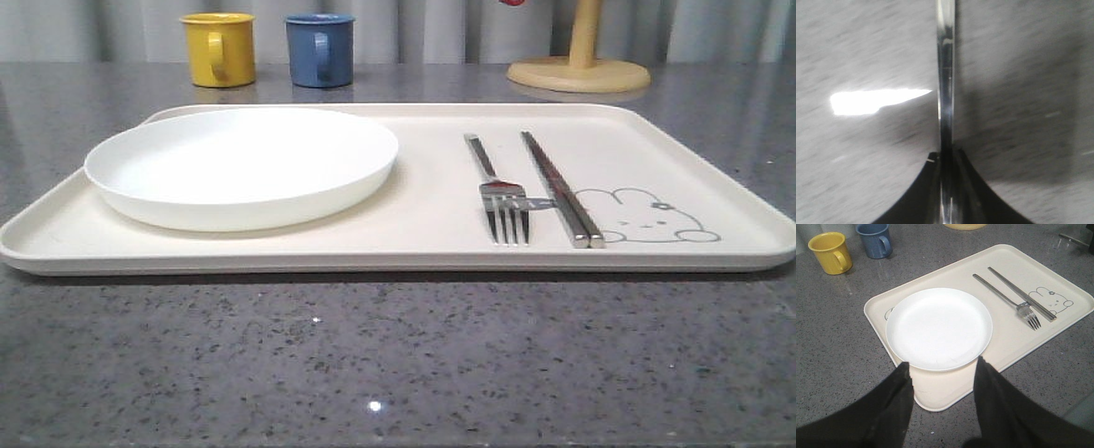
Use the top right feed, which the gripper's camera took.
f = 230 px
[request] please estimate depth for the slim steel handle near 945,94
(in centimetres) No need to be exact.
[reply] 12 centimetres
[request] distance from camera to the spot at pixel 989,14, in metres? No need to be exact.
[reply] 0.11 metres
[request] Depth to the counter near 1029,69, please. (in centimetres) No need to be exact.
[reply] 11 centimetres
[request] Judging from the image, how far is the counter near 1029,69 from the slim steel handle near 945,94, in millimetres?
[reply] 42 millimetres
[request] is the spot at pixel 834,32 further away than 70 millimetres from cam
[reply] Yes
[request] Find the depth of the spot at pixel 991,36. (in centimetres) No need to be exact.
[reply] 11 centimetres
